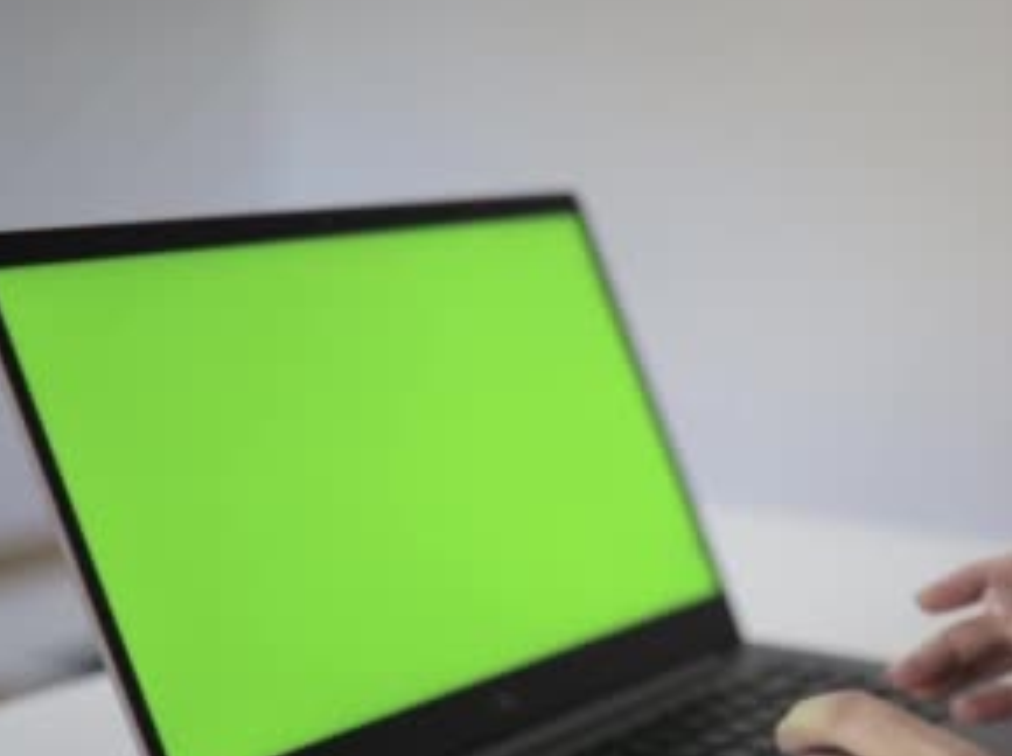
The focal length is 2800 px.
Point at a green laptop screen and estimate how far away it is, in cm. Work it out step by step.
Pixel: (351, 467)
Edges: (50, 446), (681, 488)
Span in pixels = sqrt((681 - 50)^2 + (488 - 446)^2) = 632 px
Physical span: about 23.4 cm
Depth = focal length * physical span / span in pixels = 2800 * 23.4 / 632 = 103.7 cm
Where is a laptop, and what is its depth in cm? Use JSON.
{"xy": [432, 596], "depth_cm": 105.4}
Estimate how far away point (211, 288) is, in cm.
100.9
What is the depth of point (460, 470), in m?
1.094
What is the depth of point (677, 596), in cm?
117.3
